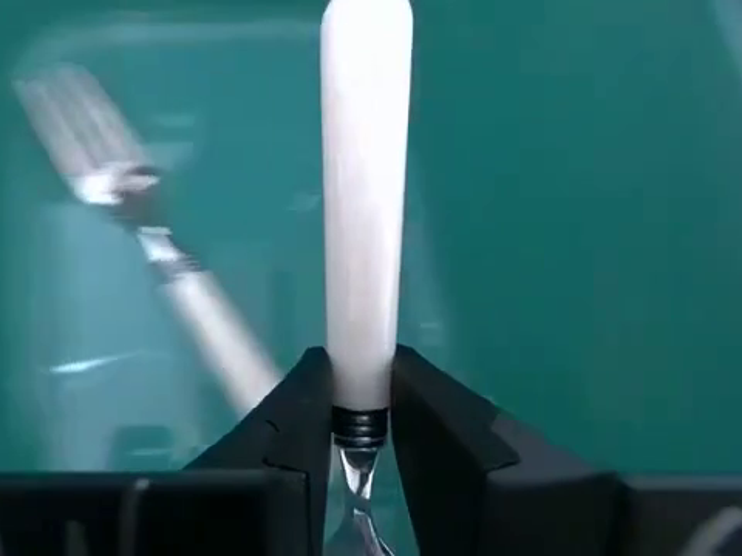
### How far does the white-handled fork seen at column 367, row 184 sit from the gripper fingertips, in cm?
My estimate: 4.3 cm.

